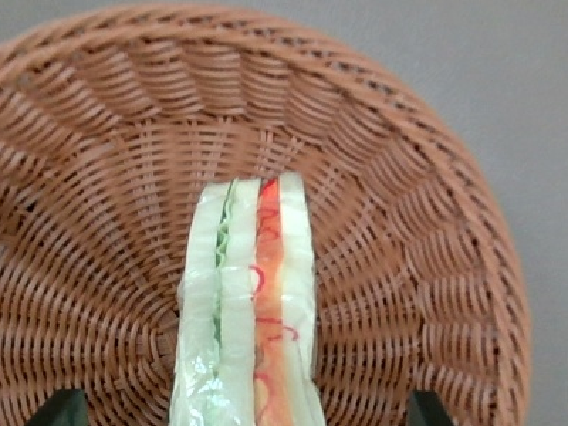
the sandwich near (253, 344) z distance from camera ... 0.179 m
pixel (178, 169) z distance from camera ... 0.262 m
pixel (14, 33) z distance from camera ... 0.269 m
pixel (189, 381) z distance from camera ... 0.176 m
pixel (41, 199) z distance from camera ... 0.264 m
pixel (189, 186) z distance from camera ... 0.263 m
